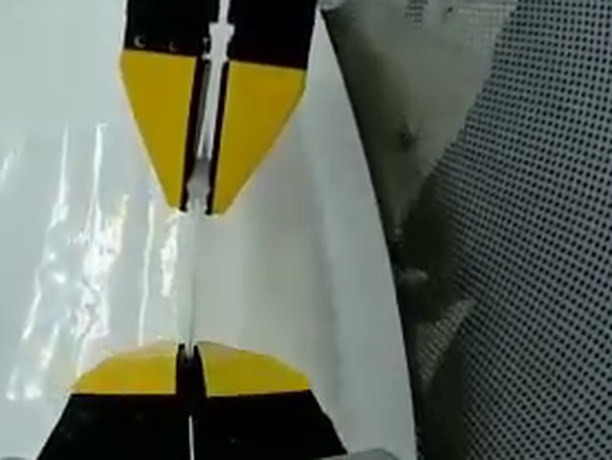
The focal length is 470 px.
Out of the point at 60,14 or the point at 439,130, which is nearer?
the point at 439,130

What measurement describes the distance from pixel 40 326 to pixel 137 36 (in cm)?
17.4

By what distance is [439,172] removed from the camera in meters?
0.249

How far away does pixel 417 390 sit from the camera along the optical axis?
0.235 meters

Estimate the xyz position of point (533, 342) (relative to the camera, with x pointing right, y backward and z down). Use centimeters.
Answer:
(10.6, -19.2, 5.5)

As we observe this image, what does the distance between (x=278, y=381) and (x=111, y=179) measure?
0.651 feet

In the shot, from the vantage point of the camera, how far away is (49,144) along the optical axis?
25.8 cm

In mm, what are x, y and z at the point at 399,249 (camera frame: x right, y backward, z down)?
(54, -264, 13)

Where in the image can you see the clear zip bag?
(124, 258)

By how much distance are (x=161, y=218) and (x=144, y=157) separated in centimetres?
4.3

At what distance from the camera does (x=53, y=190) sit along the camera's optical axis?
9.65 inches

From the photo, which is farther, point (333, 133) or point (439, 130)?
point (333, 133)

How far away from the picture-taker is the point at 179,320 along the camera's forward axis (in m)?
0.225

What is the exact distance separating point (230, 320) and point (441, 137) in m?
0.146

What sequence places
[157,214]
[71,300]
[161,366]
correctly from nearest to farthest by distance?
[161,366], [71,300], [157,214]

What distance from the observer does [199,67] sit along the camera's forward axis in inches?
4.71

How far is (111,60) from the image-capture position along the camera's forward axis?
0.287 metres

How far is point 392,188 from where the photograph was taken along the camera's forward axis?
0.275 meters
